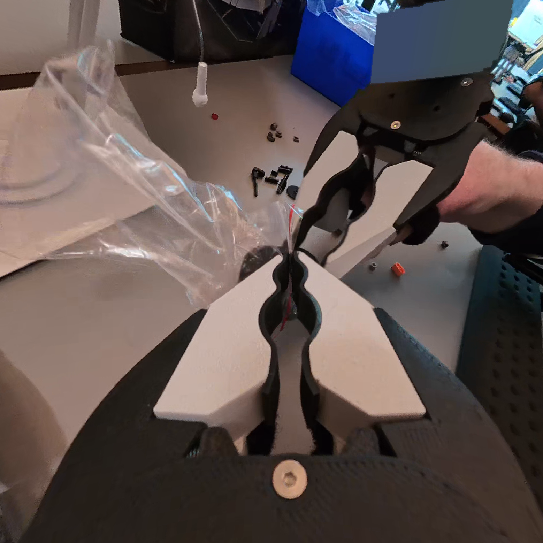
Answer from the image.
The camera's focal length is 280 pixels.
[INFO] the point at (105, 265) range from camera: 21.9 centimetres.
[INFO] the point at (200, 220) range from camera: 17.3 centimetres.
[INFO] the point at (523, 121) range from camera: 133.9 centimetres.
